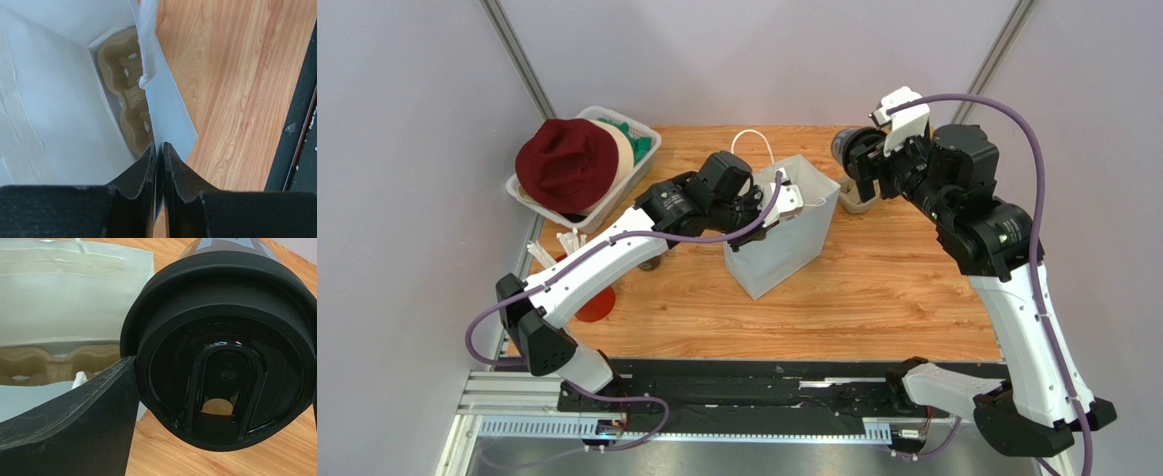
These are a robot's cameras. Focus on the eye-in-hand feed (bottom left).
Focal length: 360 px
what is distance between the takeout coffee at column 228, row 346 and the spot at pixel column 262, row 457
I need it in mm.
480 millimeters
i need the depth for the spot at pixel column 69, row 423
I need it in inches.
3.6 inches
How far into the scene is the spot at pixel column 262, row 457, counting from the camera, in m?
0.565 meters
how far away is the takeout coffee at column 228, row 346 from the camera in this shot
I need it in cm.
13.4 centimeters
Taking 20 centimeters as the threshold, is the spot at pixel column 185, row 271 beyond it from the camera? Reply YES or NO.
NO
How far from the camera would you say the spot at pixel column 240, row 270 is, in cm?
13.1 centimeters
